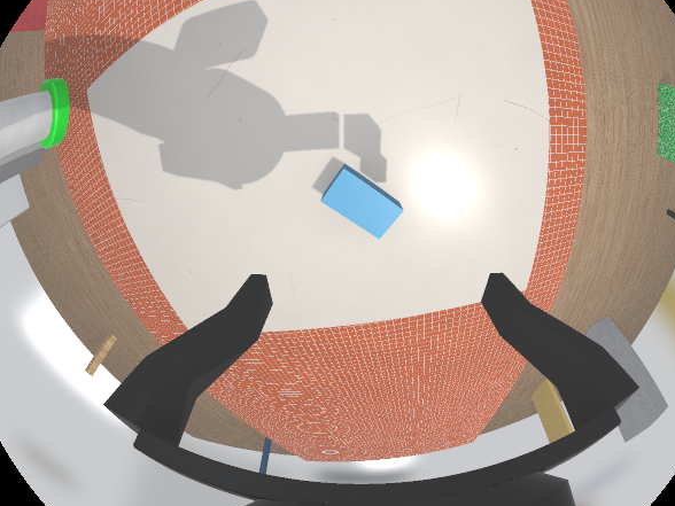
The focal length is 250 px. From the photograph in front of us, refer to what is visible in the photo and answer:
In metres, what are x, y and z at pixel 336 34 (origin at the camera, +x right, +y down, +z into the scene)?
(-0.002, -0.146, 0.122)

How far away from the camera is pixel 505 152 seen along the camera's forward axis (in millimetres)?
155

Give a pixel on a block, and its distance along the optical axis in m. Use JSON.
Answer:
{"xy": [362, 201], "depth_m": 0.167}

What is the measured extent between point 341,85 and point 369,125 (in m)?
0.035

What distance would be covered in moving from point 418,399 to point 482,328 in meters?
0.191

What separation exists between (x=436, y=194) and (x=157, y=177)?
24.3 centimetres

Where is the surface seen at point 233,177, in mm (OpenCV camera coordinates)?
(-83, -59, 179)

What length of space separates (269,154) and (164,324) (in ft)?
0.954

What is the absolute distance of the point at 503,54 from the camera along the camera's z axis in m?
0.113

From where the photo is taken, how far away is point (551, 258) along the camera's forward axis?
8.05 inches

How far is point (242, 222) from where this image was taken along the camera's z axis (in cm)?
20.0

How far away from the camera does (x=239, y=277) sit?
9.10 inches

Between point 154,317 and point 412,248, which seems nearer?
point 412,248

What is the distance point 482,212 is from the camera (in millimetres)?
184

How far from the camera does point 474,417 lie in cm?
43.5

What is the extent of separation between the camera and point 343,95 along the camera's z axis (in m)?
0.146

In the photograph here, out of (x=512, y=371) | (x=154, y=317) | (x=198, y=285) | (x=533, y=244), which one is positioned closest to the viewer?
(x=533, y=244)

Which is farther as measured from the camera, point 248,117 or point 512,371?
point 512,371
